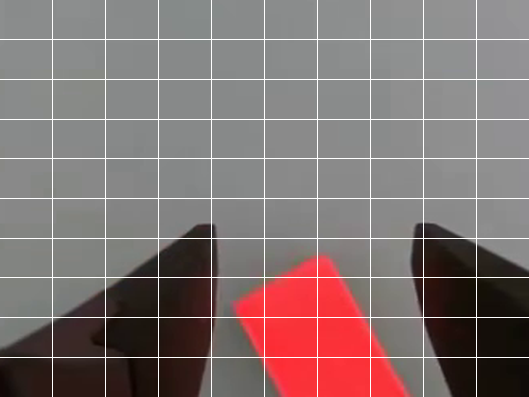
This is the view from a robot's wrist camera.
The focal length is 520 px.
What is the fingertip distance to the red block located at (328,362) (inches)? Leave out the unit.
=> 1.6
